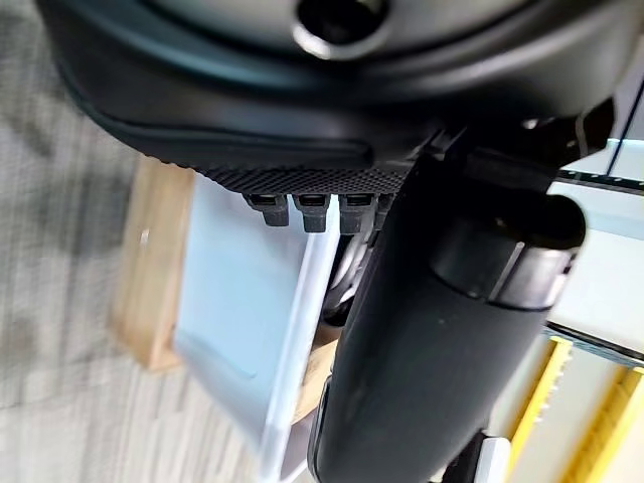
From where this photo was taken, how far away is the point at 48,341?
55.1 cm

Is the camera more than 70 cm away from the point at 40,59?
no

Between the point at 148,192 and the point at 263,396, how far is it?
43.5 cm

